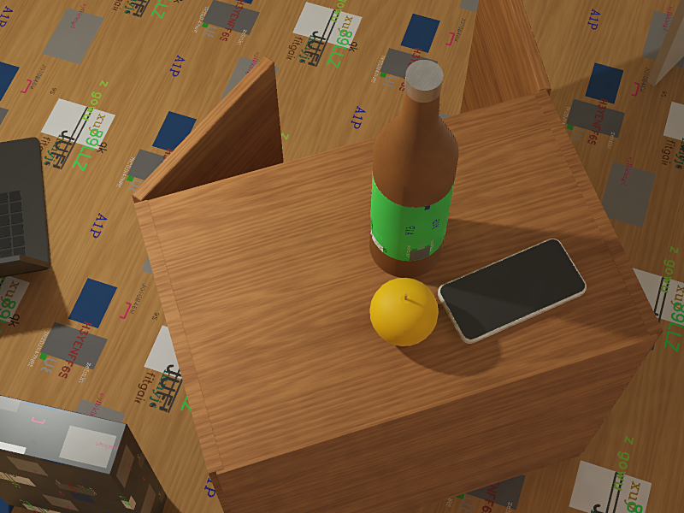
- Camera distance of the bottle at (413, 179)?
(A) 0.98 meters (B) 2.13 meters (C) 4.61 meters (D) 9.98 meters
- (A)
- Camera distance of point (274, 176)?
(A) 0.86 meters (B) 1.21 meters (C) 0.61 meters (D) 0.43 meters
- (B)
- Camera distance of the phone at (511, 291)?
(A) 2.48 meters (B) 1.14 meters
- (B)
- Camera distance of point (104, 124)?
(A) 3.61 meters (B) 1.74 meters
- (B)
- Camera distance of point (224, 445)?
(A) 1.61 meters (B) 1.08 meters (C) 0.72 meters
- (B)
